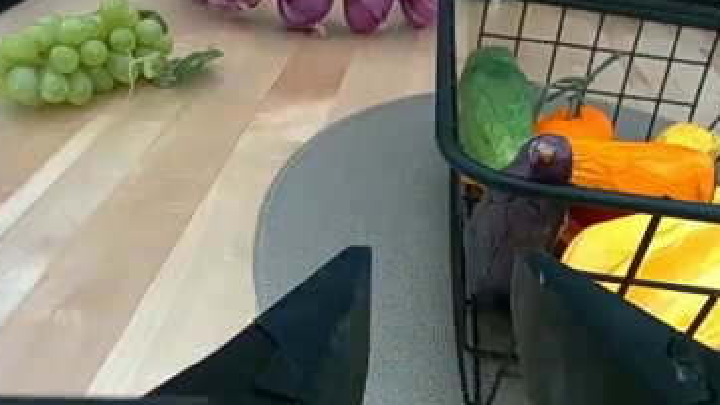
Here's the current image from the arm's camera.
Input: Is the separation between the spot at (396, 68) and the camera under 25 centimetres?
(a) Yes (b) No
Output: b
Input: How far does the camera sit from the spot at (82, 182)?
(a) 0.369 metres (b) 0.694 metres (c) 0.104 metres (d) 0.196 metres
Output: a
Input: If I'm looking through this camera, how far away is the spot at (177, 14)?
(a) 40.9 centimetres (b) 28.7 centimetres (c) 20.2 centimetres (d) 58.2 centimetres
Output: d
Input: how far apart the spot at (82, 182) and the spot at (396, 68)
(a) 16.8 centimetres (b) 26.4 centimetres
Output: b
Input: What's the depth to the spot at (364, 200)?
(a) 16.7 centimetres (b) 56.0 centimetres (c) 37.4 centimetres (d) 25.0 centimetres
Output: c
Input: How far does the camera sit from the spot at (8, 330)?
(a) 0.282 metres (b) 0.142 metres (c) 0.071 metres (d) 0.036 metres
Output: a
